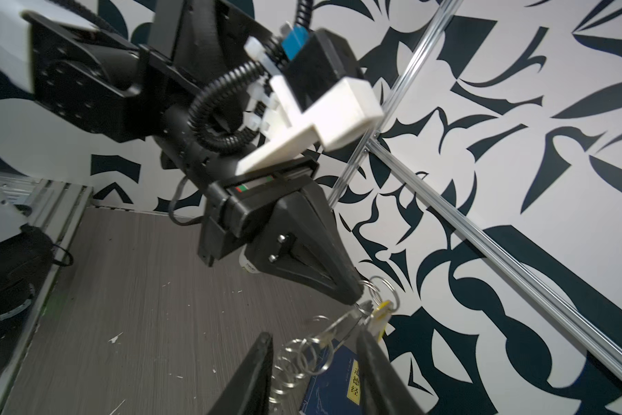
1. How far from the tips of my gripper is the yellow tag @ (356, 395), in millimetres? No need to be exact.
~27 mm
